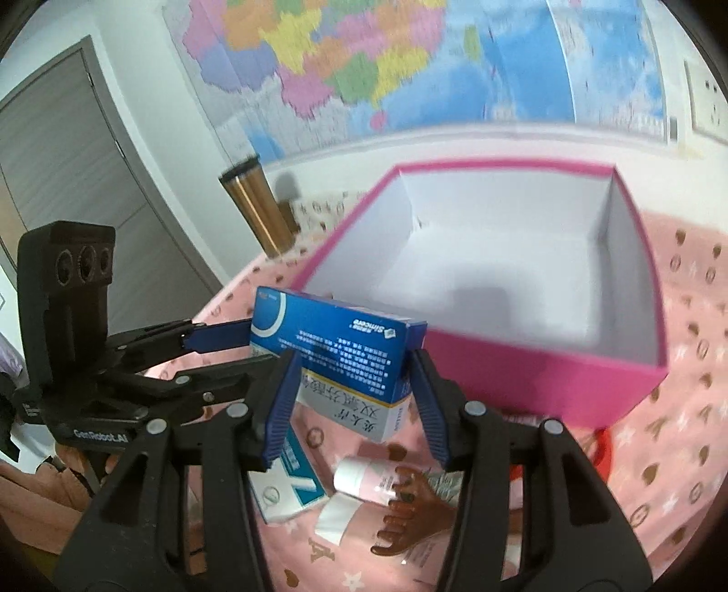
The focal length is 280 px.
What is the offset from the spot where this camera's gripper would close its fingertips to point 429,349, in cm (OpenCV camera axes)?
(4.8, 0.4, 4.2)

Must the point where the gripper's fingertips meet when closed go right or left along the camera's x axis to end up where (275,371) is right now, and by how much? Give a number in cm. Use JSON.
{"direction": "left", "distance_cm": 2.8}

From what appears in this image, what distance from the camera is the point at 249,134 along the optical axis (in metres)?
0.536

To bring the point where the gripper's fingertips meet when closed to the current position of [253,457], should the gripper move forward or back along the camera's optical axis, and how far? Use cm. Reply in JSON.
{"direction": "back", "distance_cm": 6.9}

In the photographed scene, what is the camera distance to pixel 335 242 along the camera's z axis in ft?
0.933

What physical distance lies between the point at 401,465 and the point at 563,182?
31.9 cm

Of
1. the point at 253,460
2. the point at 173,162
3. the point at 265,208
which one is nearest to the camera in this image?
the point at 253,460

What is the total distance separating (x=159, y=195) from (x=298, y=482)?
1.409 metres

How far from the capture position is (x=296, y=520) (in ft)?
0.565

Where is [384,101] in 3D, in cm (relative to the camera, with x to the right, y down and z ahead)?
(4.3, -25.7, 32.9)

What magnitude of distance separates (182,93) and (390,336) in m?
0.878

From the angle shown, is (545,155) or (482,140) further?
(482,140)

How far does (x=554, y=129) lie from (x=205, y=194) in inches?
41.64

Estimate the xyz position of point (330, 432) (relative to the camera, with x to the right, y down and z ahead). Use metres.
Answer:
(-0.021, 0.137, 0.235)

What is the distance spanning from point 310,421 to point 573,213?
37.3 cm

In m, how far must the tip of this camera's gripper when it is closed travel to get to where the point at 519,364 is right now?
0.090

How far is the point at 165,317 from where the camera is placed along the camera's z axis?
1238 millimetres

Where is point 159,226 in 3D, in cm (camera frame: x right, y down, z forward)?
(-96.0, -29.5, 112.1)

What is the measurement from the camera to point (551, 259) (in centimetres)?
26.5

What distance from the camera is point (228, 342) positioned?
16.6 centimetres

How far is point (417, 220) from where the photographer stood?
400 mm

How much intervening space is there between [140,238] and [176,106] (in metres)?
0.741

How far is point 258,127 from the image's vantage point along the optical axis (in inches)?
19.93

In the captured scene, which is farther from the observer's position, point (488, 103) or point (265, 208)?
point (265, 208)

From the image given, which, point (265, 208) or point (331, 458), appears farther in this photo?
point (265, 208)

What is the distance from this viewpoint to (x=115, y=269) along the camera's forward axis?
98.6 cm

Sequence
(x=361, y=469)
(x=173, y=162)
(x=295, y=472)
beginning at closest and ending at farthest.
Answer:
(x=361, y=469) → (x=295, y=472) → (x=173, y=162)
